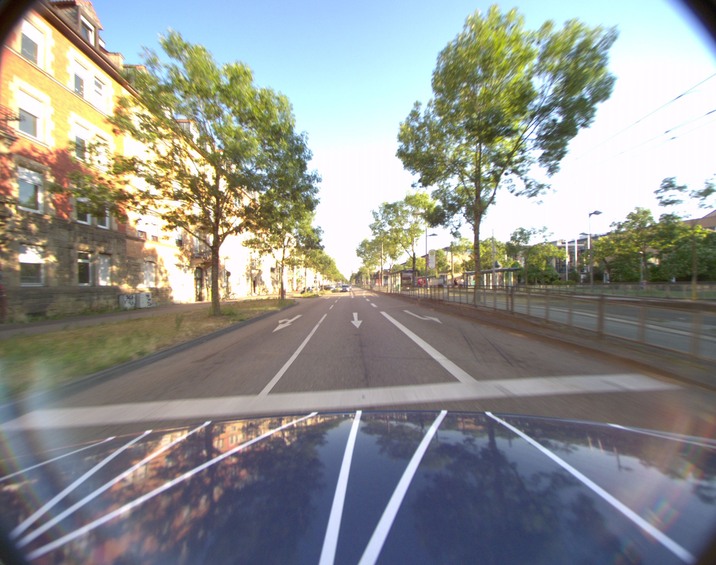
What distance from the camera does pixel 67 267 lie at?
13109mm

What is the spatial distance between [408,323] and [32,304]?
17.1 m

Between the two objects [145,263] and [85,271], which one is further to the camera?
[145,263]

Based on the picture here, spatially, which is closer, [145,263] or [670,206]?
[670,206]

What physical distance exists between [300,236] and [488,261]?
42.6m

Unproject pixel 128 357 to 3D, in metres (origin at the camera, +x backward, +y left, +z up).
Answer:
(-5.44, 4.99, -1.56)

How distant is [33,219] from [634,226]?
143 ft

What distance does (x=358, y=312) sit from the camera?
14.9m

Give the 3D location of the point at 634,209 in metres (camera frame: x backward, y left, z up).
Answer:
(-23.87, -26.10, 7.21)

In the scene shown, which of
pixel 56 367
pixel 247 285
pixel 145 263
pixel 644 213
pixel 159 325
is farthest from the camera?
pixel 247 285

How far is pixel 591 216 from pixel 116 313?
3212 cm

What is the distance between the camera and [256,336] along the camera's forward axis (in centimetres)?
868

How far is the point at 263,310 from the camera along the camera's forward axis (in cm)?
1578

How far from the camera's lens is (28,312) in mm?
11433

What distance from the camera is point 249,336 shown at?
8650mm

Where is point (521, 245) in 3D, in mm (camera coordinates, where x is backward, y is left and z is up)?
(-25157, -16253, 3940)

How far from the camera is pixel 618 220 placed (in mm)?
25235

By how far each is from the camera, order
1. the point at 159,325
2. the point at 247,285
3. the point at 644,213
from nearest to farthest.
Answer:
1. the point at 159,325
2. the point at 644,213
3. the point at 247,285

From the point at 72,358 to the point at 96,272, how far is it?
515 inches

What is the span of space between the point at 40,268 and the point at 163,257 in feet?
25.6

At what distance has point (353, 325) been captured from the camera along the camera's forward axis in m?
10.3

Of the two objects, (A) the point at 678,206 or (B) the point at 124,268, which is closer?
(A) the point at 678,206

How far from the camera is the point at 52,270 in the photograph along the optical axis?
490 inches
